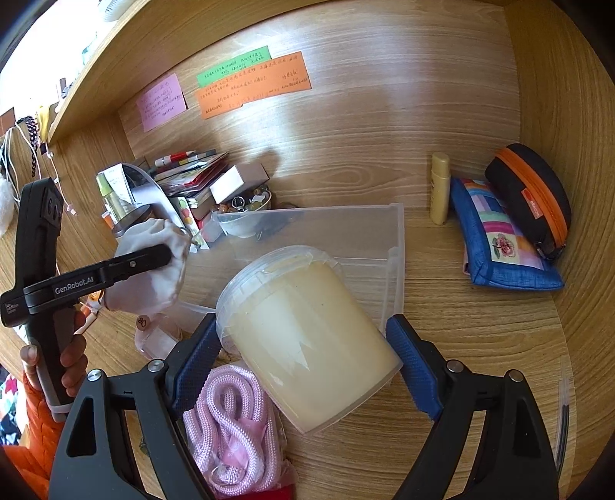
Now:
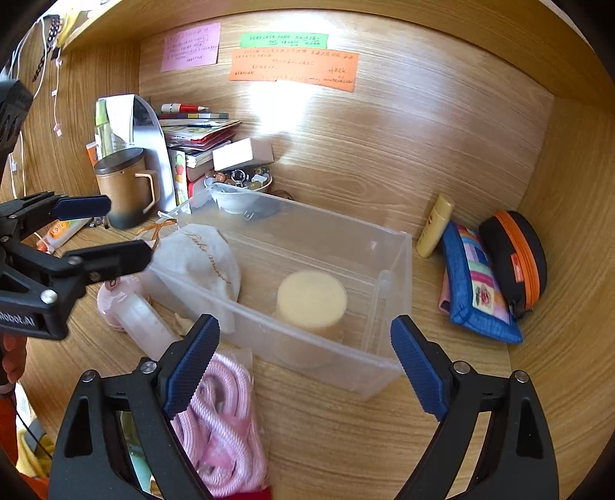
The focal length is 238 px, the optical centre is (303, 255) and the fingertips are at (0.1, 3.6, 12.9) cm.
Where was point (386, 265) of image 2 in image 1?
[393, 243]
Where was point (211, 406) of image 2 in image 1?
[229, 412]
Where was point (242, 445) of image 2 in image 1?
[256, 445]
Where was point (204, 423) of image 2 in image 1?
[223, 428]
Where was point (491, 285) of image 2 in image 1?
[510, 232]
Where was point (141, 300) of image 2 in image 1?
[164, 332]
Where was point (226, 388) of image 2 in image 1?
[242, 394]
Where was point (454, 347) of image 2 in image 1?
[488, 311]
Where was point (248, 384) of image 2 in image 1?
[261, 389]
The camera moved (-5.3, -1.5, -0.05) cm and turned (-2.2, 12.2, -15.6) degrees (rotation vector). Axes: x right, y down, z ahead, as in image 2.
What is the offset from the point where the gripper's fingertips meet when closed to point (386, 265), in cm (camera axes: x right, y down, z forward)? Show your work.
Match in image 1: (393, 243)
Lens distortion: small
With the camera's turn undone = (393, 243) rotated by (2.2, -12.2, 15.6) degrees = (340, 252)
Shift in x = 340 - 386 = -46 px
Pixels from centre = 340 - 303 = 37 px
Depth = (focal length × move right - pixels from centre × move ahead) / shift = (238 × (-5.3) - 37 × (-0.05)) / (-46) = (-1261.4 - (-1.85)) / (-46) = -1259.55 / (-46) = 27.4 cm
Right of the camera ≈ 10.0 cm
Down from the camera ≈ 1.2 cm
Offset = (right, down, depth) - fingertips = (10.0, 1.2, 27.4) - (0.1, 3.6, 12.9) = (9.9, -2.4, 14.5) cm
Between the fingers? no
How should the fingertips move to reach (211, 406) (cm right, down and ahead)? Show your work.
Match in image 1: (229, 412)
Lens distortion: too large to triangulate
Depth ≈ 13.4 cm
Right of the camera ≈ -6.5 cm
Down from the camera ≈ 10.8 cm
Offset = (right, down, depth) - fingertips = (-6.5, 10.8, 13.4) - (0.1, 3.6, 12.9) = (-6.6, 7.2, 0.5) cm
Between the fingers? no
